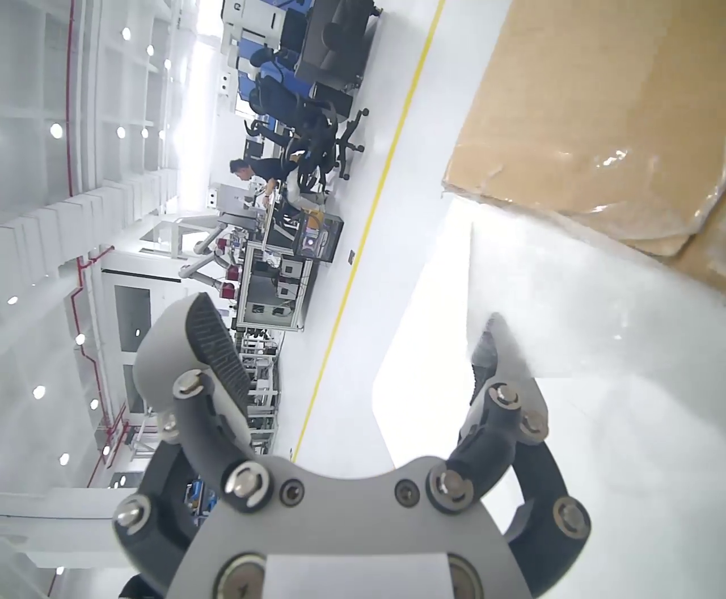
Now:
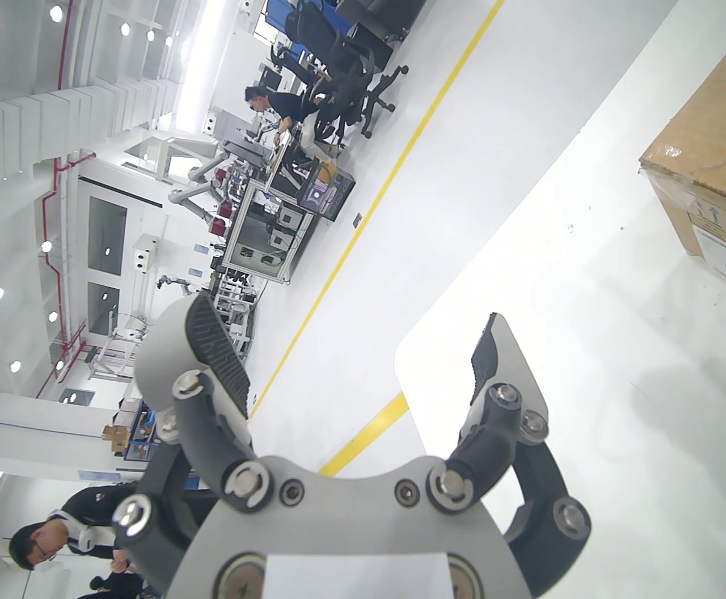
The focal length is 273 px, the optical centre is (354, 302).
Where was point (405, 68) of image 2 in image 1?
[365, 110]
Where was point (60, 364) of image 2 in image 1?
[106, 449]
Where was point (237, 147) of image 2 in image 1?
[232, 216]
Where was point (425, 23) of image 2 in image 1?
[375, 66]
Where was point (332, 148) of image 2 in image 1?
[318, 196]
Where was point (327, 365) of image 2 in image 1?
[349, 405]
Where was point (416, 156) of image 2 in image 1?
[390, 187]
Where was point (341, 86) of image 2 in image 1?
[312, 141]
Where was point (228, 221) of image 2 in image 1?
[236, 283]
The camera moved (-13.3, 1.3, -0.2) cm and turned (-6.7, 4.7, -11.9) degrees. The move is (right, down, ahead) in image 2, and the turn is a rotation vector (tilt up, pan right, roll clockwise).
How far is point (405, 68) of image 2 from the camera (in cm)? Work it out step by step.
In image 1: (365, 110)
Lens distortion: too large to triangulate
Depth ≈ 234.0 cm
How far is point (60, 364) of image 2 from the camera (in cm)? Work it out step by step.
In image 1: (106, 449)
Lens distortion: too large to triangulate
Depth ≈ 645.3 cm
